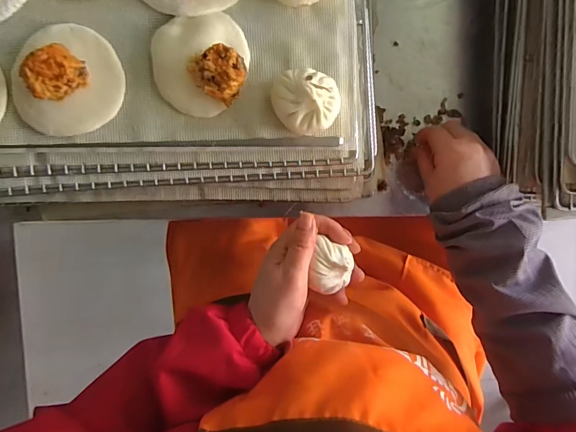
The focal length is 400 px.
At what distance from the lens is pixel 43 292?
1.171 metres

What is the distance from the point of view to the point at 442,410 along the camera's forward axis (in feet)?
1.015

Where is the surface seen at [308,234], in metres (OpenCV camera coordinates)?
(0.018, 0.016, 0.346)

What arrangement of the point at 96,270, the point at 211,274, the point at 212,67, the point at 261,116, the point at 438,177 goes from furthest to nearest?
the point at 96,270
the point at 211,274
the point at 438,177
the point at 261,116
the point at 212,67

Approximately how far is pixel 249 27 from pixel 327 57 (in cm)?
7.4

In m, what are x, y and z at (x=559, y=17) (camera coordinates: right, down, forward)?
(0.273, -0.199, 0.377)

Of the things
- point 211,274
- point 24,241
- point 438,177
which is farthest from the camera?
point 24,241

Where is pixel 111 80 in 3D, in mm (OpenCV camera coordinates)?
(-150, -116, 352)

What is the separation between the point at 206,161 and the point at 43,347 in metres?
1.111

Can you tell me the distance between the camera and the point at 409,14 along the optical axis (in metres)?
0.467

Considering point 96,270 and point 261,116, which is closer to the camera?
point 261,116

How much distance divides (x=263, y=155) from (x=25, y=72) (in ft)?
0.629

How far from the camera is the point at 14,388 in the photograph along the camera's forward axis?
0.519m

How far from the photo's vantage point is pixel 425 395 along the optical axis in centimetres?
31.2

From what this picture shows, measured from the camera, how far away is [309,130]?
33.8 cm

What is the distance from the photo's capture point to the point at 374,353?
0.316 metres

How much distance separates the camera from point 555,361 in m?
0.334

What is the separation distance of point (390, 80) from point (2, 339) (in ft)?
1.834

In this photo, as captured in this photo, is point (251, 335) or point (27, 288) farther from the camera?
point (27, 288)

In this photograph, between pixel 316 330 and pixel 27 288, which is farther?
pixel 27 288

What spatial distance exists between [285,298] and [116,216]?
0.251 m

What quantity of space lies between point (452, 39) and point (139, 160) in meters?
0.393

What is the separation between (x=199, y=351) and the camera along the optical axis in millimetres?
328
